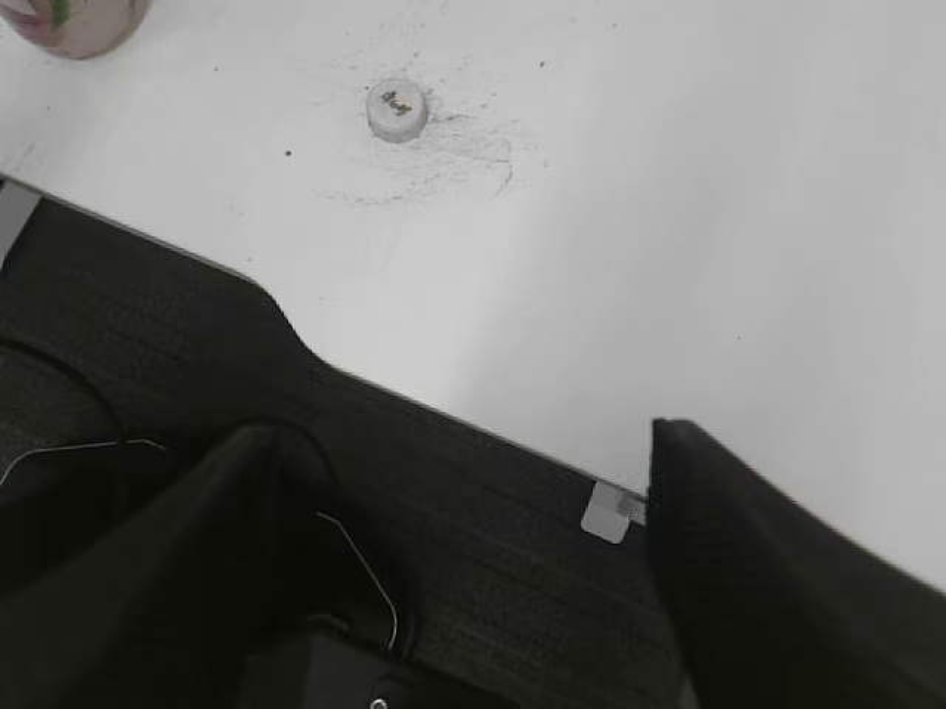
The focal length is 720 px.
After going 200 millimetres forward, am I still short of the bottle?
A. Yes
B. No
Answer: A.
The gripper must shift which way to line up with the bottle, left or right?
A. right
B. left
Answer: B.
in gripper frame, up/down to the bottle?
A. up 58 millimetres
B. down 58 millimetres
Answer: A.
